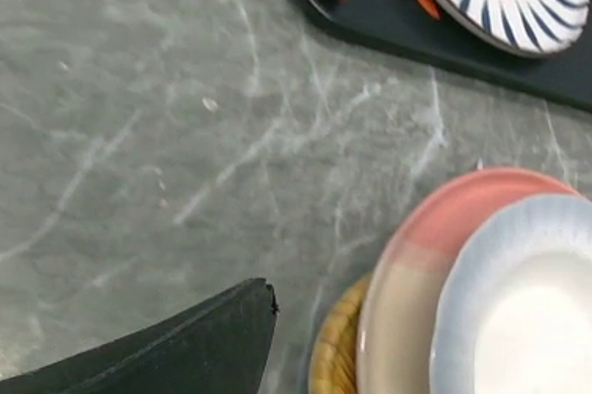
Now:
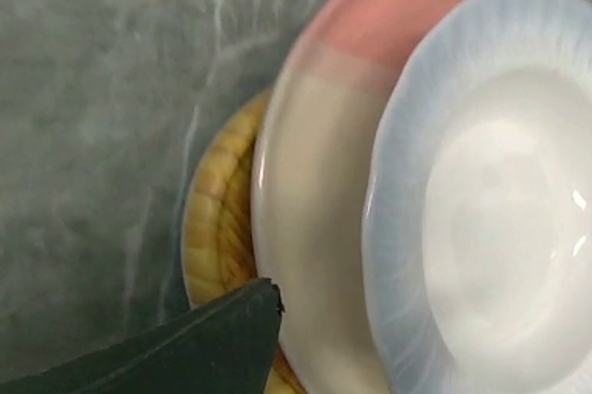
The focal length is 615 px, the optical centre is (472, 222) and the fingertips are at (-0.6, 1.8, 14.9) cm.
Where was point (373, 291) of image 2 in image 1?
out of view
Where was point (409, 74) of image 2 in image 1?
[462, 258]
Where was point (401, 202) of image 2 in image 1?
[457, 344]
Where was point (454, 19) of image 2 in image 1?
[494, 221]
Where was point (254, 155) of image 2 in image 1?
[359, 316]
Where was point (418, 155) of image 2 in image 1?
[470, 313]
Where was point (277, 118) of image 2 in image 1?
[376, 291]
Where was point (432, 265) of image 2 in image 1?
out of view
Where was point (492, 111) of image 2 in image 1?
[527, 284]
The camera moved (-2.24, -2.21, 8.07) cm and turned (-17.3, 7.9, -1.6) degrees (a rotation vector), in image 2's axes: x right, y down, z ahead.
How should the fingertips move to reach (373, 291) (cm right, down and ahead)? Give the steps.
In image 1: out of view, so can't triangulate
Estimated depth ≈ 16.8 cm
Right of the camera = (x - centre x) × depth / focal length = (373 - 472) × 16.8 / 615 = -2.7 cm
Down from the camera = (y - centre y) × depth / focal length = (291 - 222) × 16.8 / 615 = 1.9 cm
From the fingertips = (right, down, depth) - fingertips = (-2.7, 1.9, 16.8) - (-0.6, 1.8, 14.9) = (-2.1, 0.1, 1.9) cm
If I closed now, would that point be between the fingertips? maybe
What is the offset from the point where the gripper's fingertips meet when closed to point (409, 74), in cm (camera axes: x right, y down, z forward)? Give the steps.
In image 1: (462, 258)
Lens distortion: small
Corrected for the turn = (462, 258) rotated by (17.3, -7.9, 1.6) degrees = (376, 67)
Parallax in x = 376 - 409 = -33 px
Pixels from centre = 376 - 472 = -96 px
Depth = (focal length × move right - pixels from centre × move ahead) / parallax = (615 × (-2.24) - (-96) × 8.07) / (-33) = (-1377.6 - (-774.72)) / (-33) = -602.88 / (-33) = 18.3 cm
Right of the camera = (x - centre x) × depth / focal length = (409 - 472) × 18.3 / 615 = -1.9 cm
Down from the camera = (y - centre y) × depth / focal length = (74 - 222) × 18.3 / 615 = -4.4 cm
From the fingertips = (right, down, depth) - fingertips = (-1.9, -4.4, 18.3) - (-0.6, 1.8, 14.9) = (-1.3, -6.2, 3.4) cm
If I closed now, would that point be between the fingertips? no
